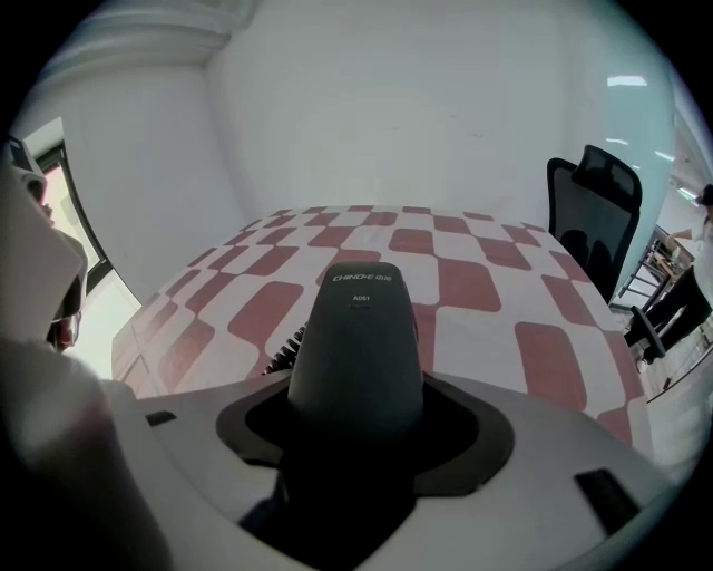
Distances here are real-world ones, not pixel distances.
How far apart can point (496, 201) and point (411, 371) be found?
3.392 feet

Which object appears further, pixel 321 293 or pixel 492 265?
pixel 492 265

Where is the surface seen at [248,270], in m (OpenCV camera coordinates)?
(-0.171, -0.024, 0.238)

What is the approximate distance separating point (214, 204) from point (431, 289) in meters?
1.575

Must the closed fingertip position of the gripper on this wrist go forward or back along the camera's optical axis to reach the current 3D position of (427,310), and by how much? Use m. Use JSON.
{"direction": "forward", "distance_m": 0.039}

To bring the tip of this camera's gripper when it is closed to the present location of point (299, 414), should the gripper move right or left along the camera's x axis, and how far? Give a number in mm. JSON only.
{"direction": "left", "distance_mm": 18}

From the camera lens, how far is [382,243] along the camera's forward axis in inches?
9.78

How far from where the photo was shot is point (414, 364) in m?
0.071

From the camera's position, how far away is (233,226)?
46.61 inches

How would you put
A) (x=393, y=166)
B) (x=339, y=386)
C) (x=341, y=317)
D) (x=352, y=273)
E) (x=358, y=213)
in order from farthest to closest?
1. (x=393, y=166)
2. (x=358, y=213)
3. (x=352, y=273)
4. (x=341, y=317)
5. (x=339, y=386)

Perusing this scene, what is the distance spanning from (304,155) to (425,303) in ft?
3.571

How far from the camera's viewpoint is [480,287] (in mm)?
158

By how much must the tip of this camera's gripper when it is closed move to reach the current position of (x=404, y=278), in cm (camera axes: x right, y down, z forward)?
(5.9, -6.1, 7.6)

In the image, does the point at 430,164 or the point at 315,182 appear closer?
the point at 430,164

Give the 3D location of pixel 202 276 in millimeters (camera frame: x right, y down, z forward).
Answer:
(-296, -19, 254)

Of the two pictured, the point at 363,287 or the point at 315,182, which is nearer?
the point at 363,287

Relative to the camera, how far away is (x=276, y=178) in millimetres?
957

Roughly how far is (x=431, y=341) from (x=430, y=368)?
0.072ft

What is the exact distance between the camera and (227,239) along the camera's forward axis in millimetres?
389

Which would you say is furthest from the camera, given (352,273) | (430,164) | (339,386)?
(430,164)

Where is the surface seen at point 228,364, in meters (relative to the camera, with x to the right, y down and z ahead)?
(-0.115, 0.070, 0.121)

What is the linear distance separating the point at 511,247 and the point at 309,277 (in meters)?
0.313

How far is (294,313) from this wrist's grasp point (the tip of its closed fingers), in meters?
0.081

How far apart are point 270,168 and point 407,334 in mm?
1313

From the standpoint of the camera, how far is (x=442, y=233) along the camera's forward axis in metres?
0.257

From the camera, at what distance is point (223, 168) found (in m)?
0.967

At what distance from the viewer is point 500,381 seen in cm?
8.7
